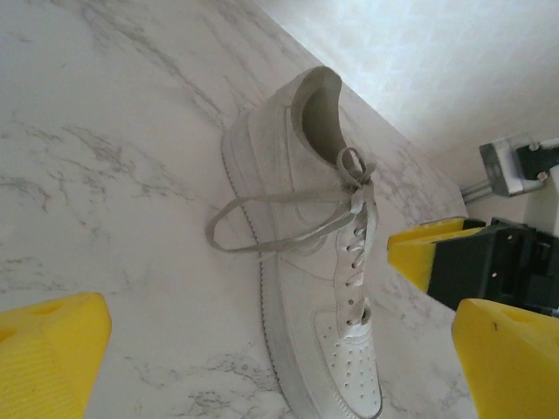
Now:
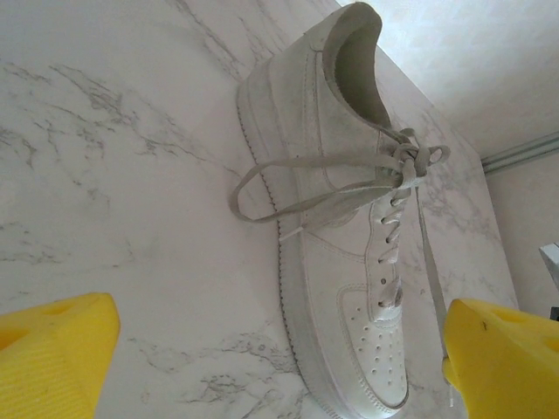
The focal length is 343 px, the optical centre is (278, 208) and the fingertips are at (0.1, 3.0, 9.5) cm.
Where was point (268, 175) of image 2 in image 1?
[250, 212]
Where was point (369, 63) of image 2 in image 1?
[333, 114]
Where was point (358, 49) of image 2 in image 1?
[323, 103]
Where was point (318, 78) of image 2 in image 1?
[288, 129]
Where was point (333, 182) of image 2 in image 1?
[303, 215]
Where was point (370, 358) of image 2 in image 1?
[342, 372]
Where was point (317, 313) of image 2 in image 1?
[294, 334]
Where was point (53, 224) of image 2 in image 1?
[62, 258]
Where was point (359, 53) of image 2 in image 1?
[324, 107]
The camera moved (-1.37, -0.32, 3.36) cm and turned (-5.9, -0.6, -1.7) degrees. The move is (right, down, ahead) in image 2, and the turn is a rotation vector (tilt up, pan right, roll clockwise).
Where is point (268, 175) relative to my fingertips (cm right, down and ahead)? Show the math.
In image 1: (250, 212)
Lens distortion: small
With the camera's turn undone = (250, 212) rotated by (5.9, 0.6, 1.7) degrees = (254, 176)
Disparity in x = 254 - 268 = -14 px
Pixels from centre = 254 - 278 = -24 px
Depth = (focal length × move right - pixels from centre × move ahead) / disparity = (343 × (-1.37) - (-24) × 3.36) / (-14) = (-469.91 - (-80.64)) / (-14) = -389.27 / (-14) = 27.8 cm
Right of the camera = (x - centre x) × depth / focal length = (268 - 278) × 27.8 / 343 = -0.8 cm
Down from the camera = (y - centre y) × depth / focal length = (175 - 208) × 27.8 / 343 = -2.7 cm
Offset = (right, down, depth) - fingertips = (-0.8, -2.7, 27.8) - (0.1, 3.0, 9.5) = (-0.9, -5.7, 18.3) cm
Between the fingers? no
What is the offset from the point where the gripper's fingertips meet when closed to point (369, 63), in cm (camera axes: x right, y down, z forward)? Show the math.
In image 1: (333, 114)
Lens distortion: small
With the camera's turn undone = (333, 114) rotated by (5.9, 0.6, 1.7) degrees = (342, 76)
Disparity in x = 342 - 369 = -27 px
Pixels from centre = 342 - 278 = 64 px
Depth = (focal length × move right - pixels from centre × move ahead) / disparity = (343 × (-1.37) - 64 × 3.36) / (-27) = (-469.91 - 215.04) / (-27) = -684.95 / (-27) = 25.4 cm
Right of the camera = (x - centre x) × depth / focal length = (369 - 278) × 25.4 / 343 = 6.7 cm
Down from the camera = (y - centre y) × depth / focal length = (63 - 208) × 25.4 / 343 = -10.7 cm
Offset = (right, down, depth) - fingertips = (6.7, -10.7, 25.4) - (0.1, 3.0, 9.5) = (6.6, -13.7, 15.9) cm
Between the fingers? no
